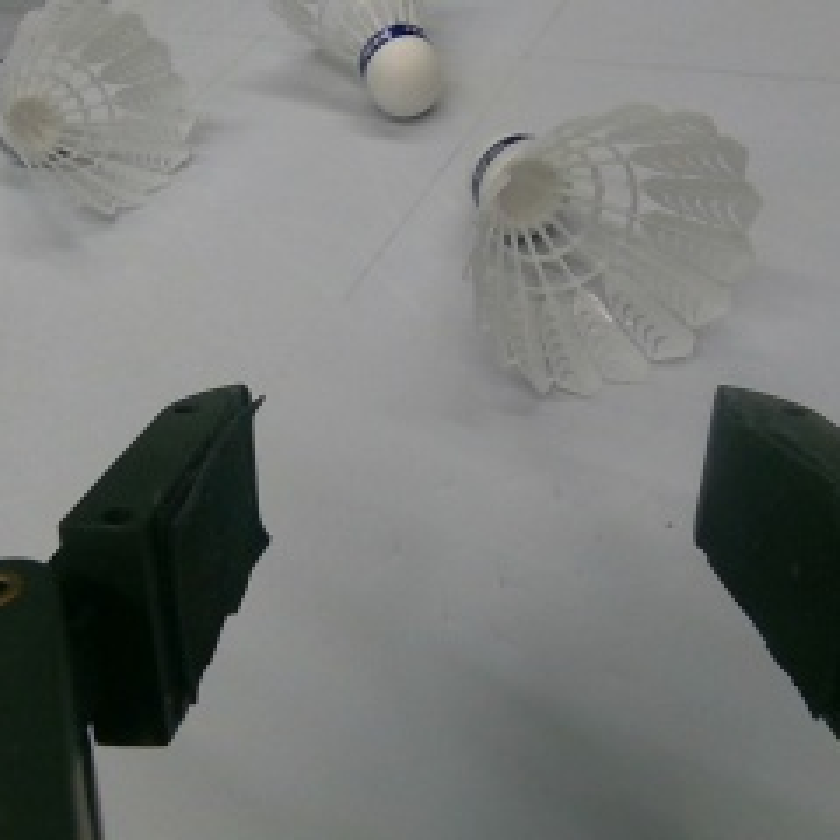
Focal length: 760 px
Before I pick it up, is the white plastic shuttlecock near (617, 201) wider than 110mm?
No

